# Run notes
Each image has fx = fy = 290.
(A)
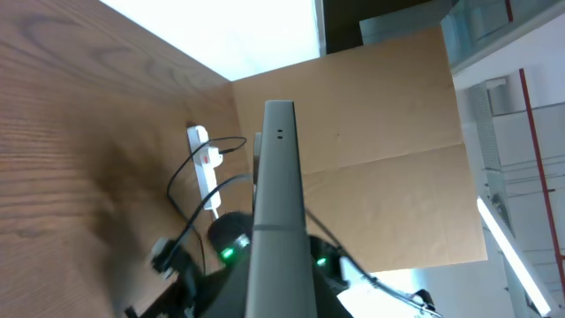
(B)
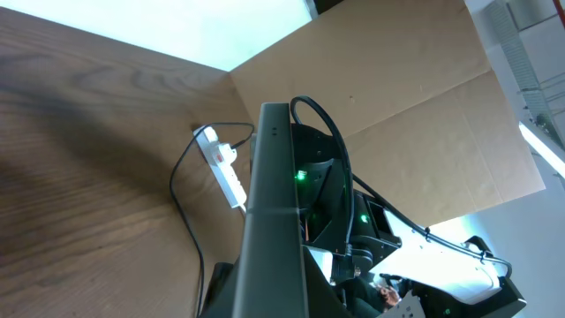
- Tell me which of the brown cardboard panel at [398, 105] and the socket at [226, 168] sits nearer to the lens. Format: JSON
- {"answer": "socket"}
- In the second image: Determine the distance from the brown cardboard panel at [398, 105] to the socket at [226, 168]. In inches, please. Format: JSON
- {"answer_in": 23.3}
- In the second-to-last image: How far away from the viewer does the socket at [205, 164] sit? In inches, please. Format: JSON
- {"answer_in": 27.1}
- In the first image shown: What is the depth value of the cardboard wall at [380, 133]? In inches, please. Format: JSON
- {"answer_in": 39.0}
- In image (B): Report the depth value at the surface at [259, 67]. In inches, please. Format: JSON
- {"answer_in": 40.2}
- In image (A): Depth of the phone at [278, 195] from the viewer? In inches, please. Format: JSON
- {"answer_in": 3.4}
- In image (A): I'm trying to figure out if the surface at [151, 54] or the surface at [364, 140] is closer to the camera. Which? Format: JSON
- {"answer": "surface at [151, 54]"}
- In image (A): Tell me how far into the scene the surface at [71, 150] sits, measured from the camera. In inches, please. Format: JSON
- {"answer_in": 14.8}
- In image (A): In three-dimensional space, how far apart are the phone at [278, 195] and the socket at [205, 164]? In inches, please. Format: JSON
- {"answer_in": 24.8}
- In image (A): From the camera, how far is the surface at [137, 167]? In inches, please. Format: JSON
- {"answer_in": 19.8}
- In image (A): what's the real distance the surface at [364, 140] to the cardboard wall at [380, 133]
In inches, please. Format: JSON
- {"answer_in": 2.3}
